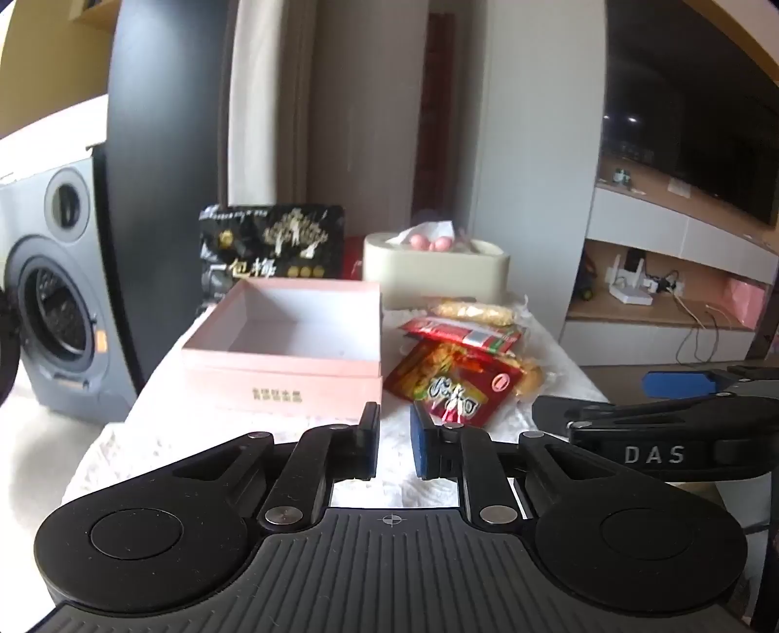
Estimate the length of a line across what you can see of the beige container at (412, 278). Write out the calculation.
True size ≈ 22.8 cm
Edges: (363, 269), (506, 280)
Size in the image = √((506 - 363)² + (280 - 269)²) = 143 px
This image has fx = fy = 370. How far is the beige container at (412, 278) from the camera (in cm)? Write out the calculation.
Distance = focal length × true size / size in the image = 370 × 22.8 / 143 = 59.0 cm
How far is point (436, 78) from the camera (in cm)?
113.8
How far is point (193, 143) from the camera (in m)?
0.552
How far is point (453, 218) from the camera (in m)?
1.244
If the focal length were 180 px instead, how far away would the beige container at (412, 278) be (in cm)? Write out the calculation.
Distance = focal length × true size / size in the image = 180 × 22.8 / 143 = 28.7 cm
